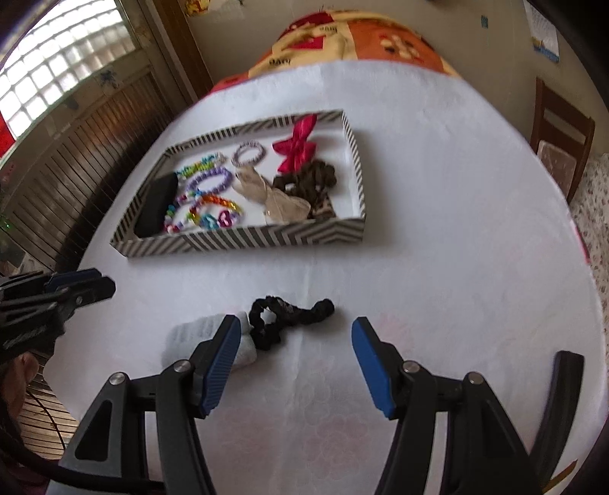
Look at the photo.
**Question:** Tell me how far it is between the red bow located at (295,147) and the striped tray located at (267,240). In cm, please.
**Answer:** 14.6

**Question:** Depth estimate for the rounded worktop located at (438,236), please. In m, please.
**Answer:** 0.204

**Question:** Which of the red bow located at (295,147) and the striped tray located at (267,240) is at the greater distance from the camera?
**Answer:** red bow

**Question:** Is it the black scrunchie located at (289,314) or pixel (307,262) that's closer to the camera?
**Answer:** black scrunchie located at (289,314)

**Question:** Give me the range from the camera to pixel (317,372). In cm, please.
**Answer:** 16.8

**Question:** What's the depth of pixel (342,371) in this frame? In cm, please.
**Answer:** 16.5

